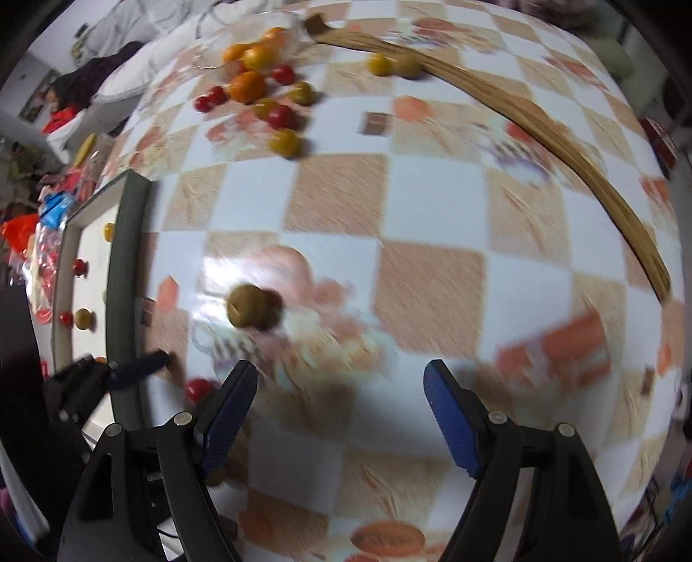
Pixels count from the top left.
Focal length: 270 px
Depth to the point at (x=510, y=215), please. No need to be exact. 140 millimeters
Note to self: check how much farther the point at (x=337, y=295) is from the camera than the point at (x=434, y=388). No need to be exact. 56 millimeters
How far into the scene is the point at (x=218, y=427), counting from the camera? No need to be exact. 73 millimeters
